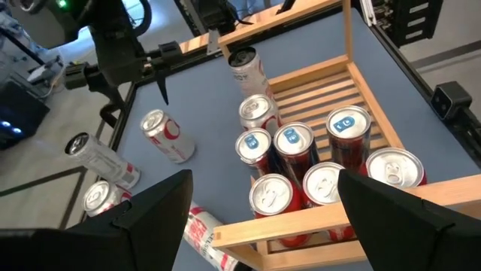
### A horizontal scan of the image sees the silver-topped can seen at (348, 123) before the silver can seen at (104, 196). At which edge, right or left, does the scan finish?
Left

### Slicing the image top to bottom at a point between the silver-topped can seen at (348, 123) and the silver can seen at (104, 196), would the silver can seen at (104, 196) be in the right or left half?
Left

